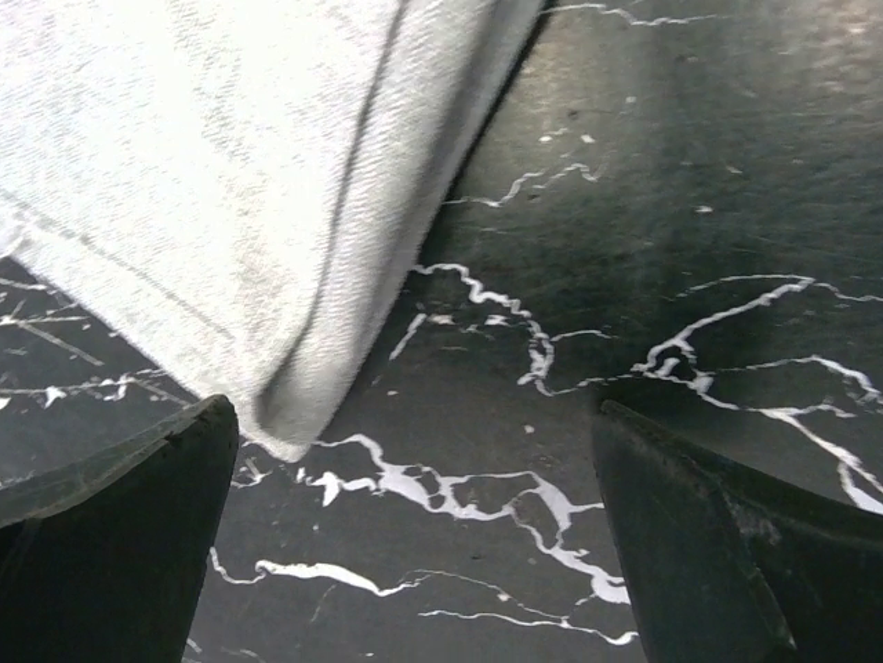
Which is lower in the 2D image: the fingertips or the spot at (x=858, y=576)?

The spot at (x=858, y=576).

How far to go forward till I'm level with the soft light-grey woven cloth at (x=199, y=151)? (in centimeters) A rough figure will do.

Around 6 cm.

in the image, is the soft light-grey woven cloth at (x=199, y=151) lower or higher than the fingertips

Higher.

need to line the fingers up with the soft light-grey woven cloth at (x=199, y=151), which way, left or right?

Left.

